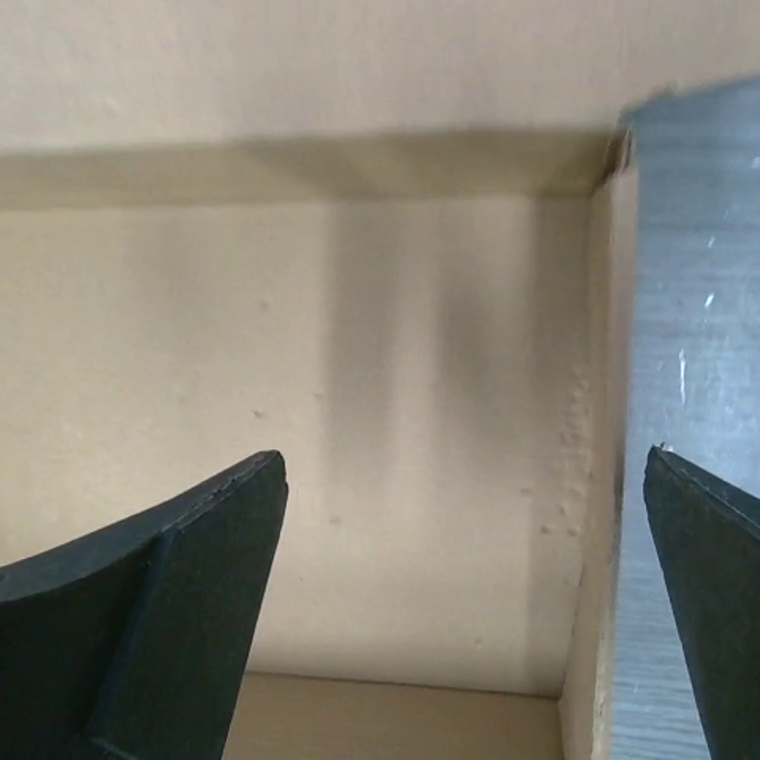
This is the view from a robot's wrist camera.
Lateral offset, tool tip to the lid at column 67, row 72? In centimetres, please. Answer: 12.8 cm left, roughly.
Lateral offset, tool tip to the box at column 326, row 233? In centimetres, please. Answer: 4.3 cm left, roughly.
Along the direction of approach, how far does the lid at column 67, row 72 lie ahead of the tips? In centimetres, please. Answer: About 12.4 cm, forward only.
